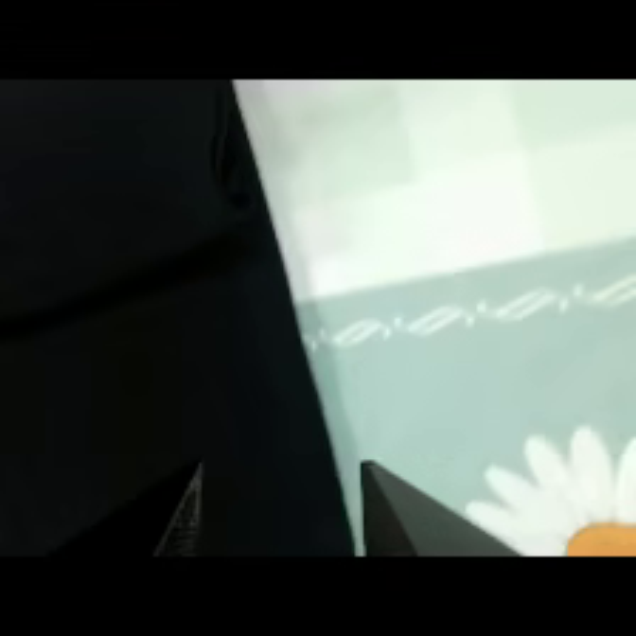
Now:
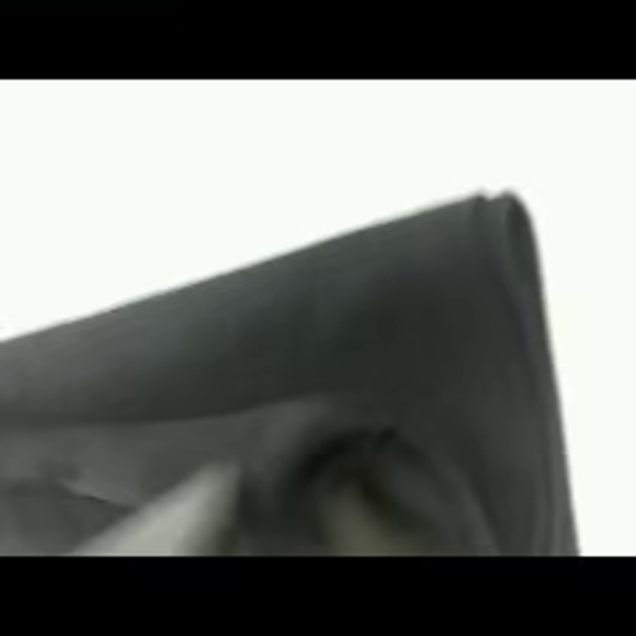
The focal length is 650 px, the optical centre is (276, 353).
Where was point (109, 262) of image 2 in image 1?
out of view
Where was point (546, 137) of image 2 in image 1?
out of view
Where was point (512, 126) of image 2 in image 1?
out of view
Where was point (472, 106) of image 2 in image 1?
out of view
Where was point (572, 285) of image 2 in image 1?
out of view
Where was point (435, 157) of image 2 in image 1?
out of view
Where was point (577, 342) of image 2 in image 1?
out of view
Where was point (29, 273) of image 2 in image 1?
out of view
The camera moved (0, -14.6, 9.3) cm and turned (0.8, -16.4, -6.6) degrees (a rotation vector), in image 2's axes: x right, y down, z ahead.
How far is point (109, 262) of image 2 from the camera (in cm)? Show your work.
Match in image 1: out of view, so can't triangulate
Estimated depth: about 31.5 cm
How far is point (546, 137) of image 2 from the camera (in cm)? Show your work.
Match in image 1: out of view, so can't triangulate
Estimated depth: about 16.9 cm
